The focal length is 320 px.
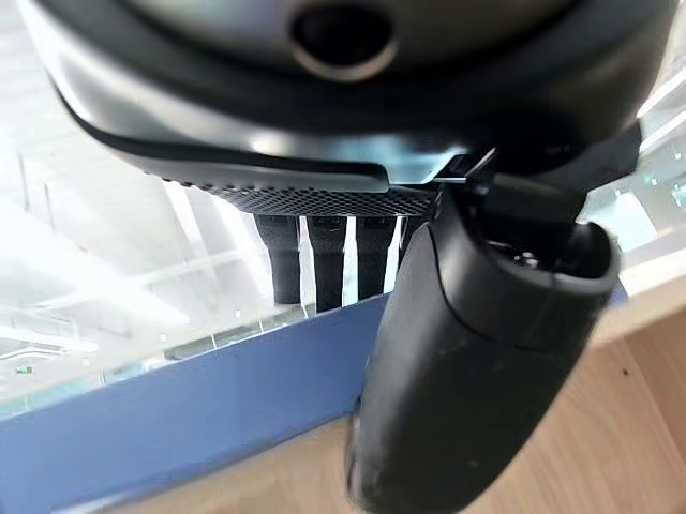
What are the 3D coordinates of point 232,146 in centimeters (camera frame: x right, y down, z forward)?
(-2.1, -2.1, 5.5)

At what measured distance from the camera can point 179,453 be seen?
0.097m

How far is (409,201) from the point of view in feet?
0.261

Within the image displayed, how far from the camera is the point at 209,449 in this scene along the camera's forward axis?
98 mm

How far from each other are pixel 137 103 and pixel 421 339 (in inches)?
2.35

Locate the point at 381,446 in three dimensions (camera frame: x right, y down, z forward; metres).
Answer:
(0.006, 0.040, 0.074)

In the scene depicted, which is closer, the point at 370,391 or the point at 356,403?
the point at 370,391

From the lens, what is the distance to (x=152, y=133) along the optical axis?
0.054 m

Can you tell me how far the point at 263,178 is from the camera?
2.48 inches

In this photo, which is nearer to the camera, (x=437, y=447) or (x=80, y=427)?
(x=437, y=447)

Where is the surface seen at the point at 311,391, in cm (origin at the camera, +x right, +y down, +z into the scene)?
(-1.4, 3.9, 10.3)

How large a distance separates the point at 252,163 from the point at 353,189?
19mm

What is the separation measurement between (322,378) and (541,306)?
0.239 ft

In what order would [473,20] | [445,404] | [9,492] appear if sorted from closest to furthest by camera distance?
[473,20] < [445,404] < [9,492]

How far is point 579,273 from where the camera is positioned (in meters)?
0.056

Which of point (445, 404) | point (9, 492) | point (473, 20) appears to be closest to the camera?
point (473, 20)

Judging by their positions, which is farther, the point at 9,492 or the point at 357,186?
the point at 9,492

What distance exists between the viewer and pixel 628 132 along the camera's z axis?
0.167 ft

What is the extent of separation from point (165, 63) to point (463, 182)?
0.050m

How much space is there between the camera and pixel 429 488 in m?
0.075

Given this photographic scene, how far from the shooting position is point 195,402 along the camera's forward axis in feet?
0.341

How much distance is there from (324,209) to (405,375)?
0.155 feet

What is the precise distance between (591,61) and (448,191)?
0.025 m
